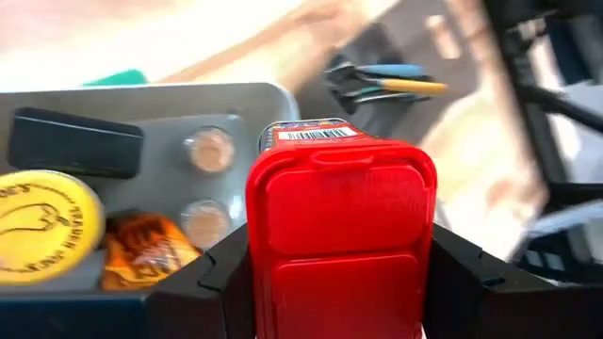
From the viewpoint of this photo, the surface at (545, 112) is 57cm away.
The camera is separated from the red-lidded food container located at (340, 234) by 7cm.
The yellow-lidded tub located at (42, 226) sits 13cm from the camera.
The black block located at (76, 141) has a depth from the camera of 16cm.
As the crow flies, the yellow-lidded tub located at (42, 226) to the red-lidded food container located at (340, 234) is 14cm.
